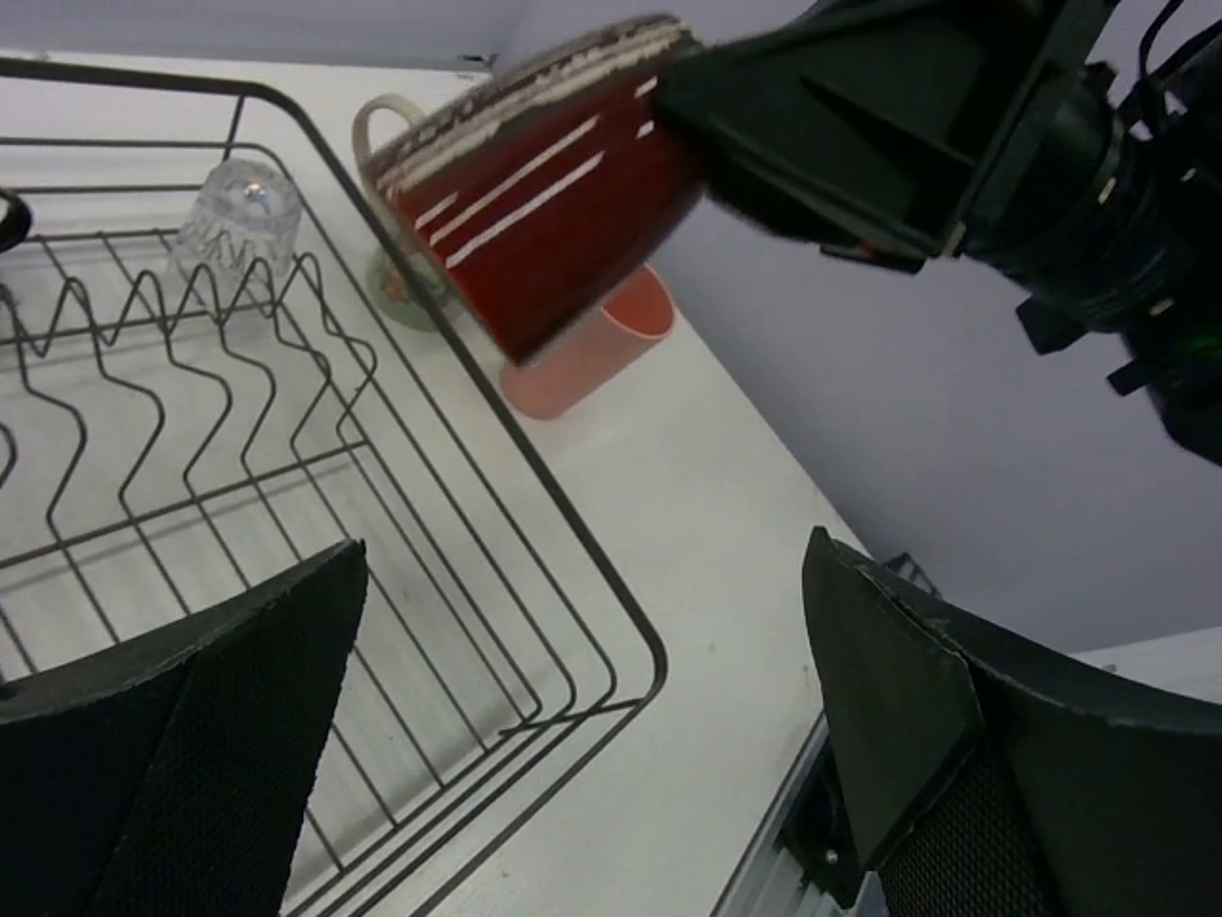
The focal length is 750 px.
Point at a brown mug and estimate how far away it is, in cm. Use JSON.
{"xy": [545, 182], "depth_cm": 17.1}
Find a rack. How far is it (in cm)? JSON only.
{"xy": [197, 438], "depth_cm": 41.2}
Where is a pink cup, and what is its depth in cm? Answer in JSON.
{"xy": [604, 333], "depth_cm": 50.6}
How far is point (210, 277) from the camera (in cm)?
44.3
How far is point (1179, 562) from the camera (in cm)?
68.2
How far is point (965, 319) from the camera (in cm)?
70.7
